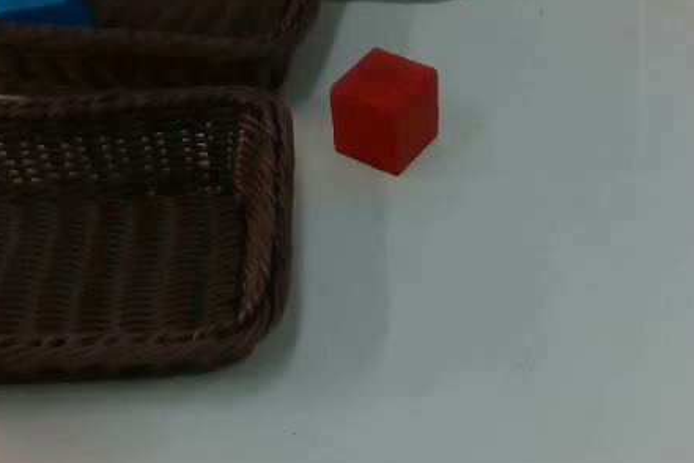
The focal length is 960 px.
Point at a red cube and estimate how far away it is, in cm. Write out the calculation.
Pixel: (386, 101)
Opposite edges: (330, 91), (437, 129)
Span in pixels = √((437 − 330)² + (129 − 91)²) = 114 px
True span ≈ 7.3 cm
Depth = focal length × true span / span in pixels = 960 × 7.3 / 114 = 61.5 cm
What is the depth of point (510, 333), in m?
0.506
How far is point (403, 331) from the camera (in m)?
0.511
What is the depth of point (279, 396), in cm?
48.7
